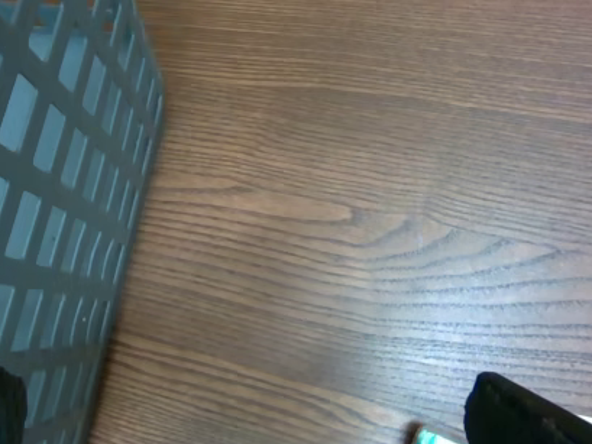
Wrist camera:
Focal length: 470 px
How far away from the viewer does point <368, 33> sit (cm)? 36.5
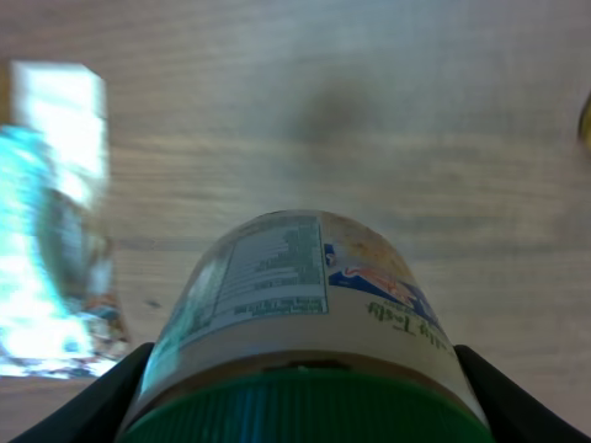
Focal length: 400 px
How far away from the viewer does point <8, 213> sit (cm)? 24.9
